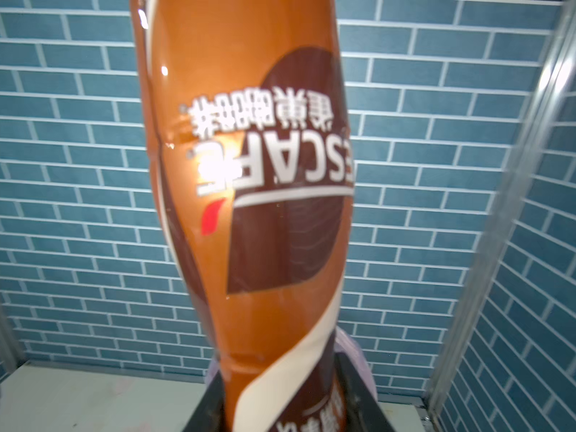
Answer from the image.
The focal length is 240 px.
Operator: The point at (301, 91) and the point at (137, 190): which is further from the camera?
Robot: point at (137, 190)
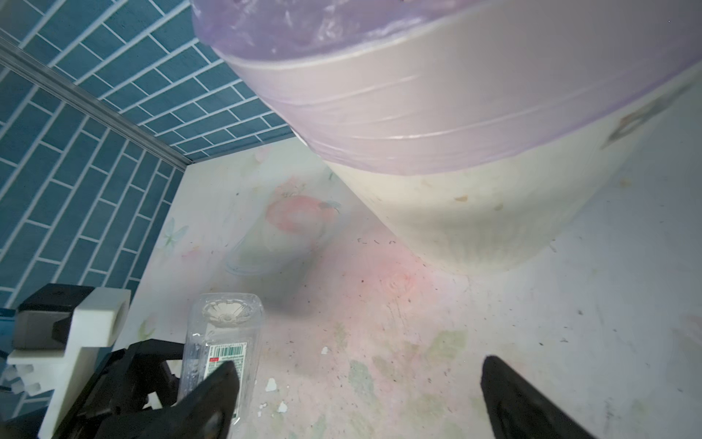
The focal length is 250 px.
Operator: The point at (501, 137) and the point at (186, 118): which is further from the camera?
Robot: point at (186, 118)
